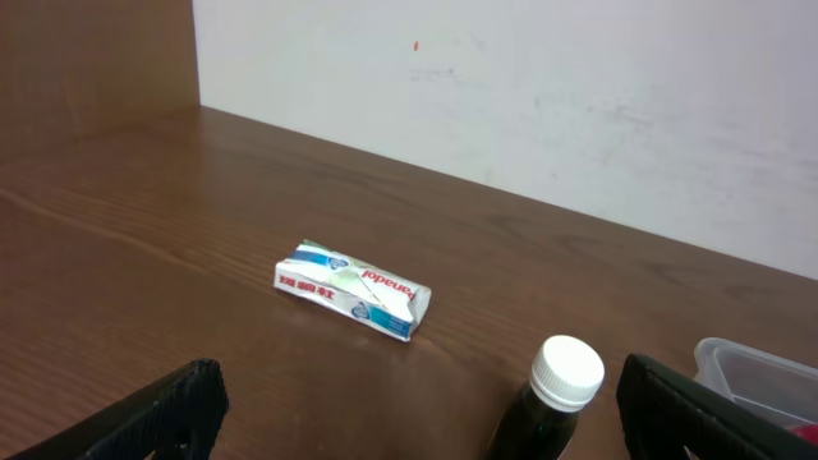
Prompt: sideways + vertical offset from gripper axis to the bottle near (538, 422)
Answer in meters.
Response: 0.059m to the right / 0.091m down

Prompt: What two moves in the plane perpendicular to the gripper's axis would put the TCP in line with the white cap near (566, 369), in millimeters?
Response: 69mm to the right / 63mm down

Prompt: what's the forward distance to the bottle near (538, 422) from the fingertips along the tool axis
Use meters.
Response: 0.062m

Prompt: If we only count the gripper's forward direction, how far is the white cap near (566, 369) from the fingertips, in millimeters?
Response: 66mm

